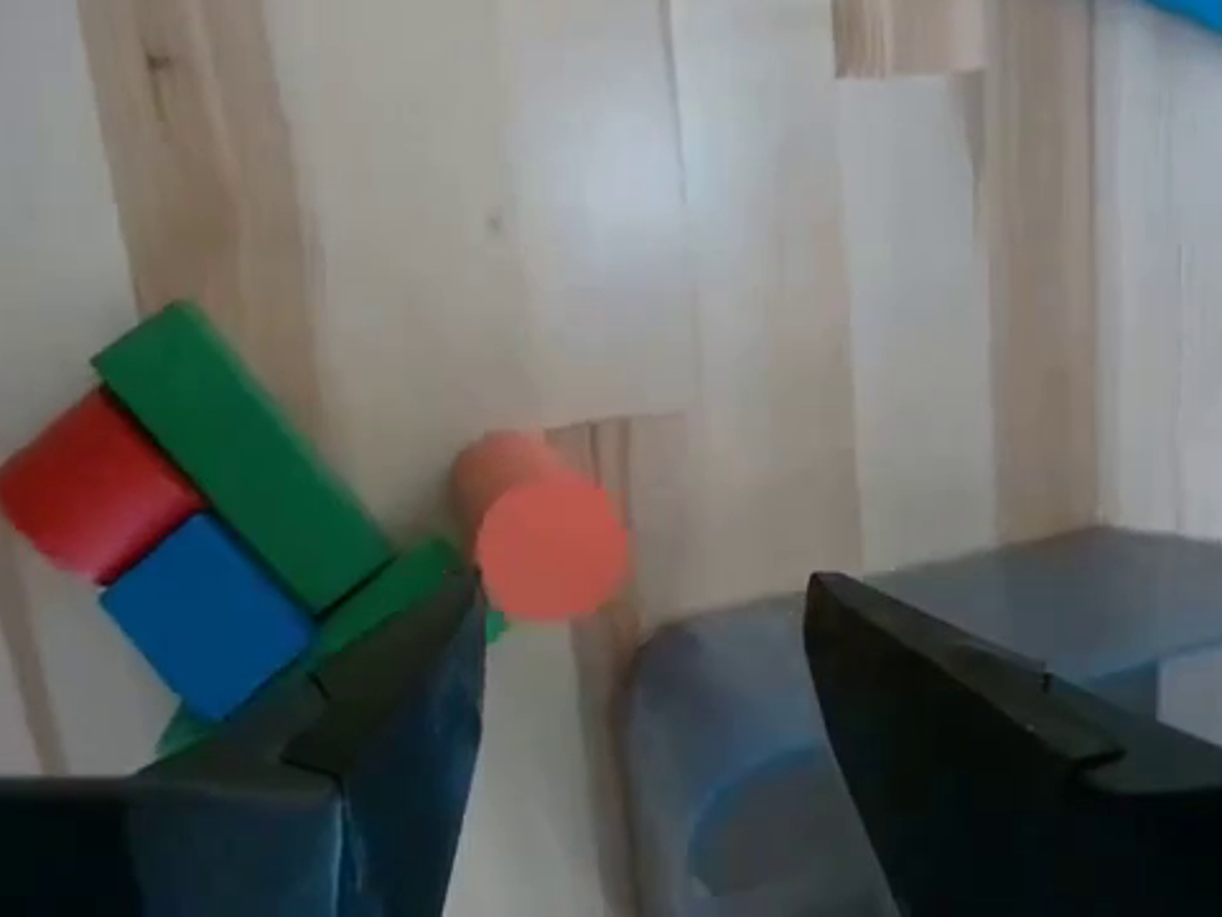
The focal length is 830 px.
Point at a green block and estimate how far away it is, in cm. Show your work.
Pixel: (171, 370)
Endpoints: (136, 329), (353, 585)
Span in the image = √((353 − 136)² + (585 − 329)²) = 336 px
True span ≈ 7.3 cm
Depth = focal length × true span ÷ span in the image = 830 × 7.3 ÷ 336 = 18.0 cm
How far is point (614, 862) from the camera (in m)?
0.234
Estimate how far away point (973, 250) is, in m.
0.231
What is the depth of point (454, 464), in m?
0.207
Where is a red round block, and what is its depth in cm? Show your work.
Pixel: (92, 495)
Endpoints: (42, 434), (144, 555)
Span in the image = √((144 − 42)² + (555 − 434)²) = 158 px
True span ≈ 3.3 cm
Depth = focal length × true span ÷ span in the image = 830 × 3.3 ÷ 158 = 17.3 cm
